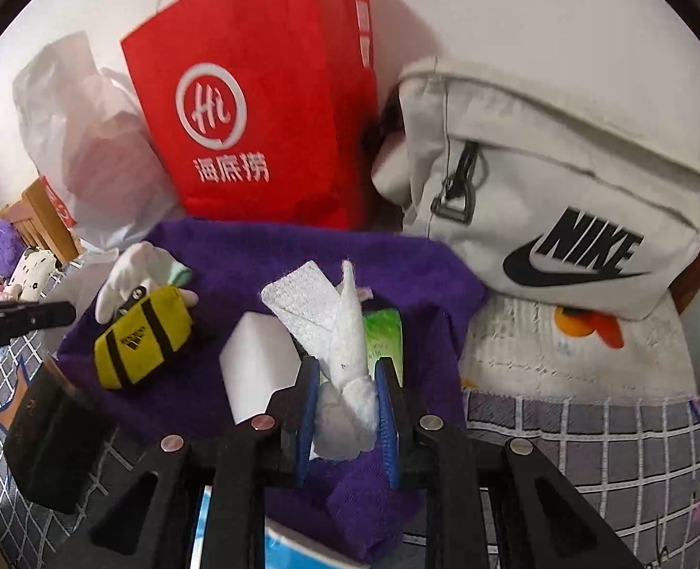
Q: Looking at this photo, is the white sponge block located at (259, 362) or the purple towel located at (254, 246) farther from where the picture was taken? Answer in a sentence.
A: Depth comparison of the white sponge block located at (259, 362) and the purple towel located at (254, 246): the farther is the purple towel.
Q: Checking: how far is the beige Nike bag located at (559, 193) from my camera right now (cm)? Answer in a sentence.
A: The beige Nike bag located at (559, 193) lies at roughly 16.0 cm from the camera.
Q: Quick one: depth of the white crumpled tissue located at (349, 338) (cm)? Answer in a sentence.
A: In this image, the depth of the white crumpled tissue located at (349, 338) is roughly 12.0 cm.
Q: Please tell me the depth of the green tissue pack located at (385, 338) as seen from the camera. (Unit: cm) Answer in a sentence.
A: From where the picture was taken, the green tissue pack located at (385, 338) is about 18.3 cm away.
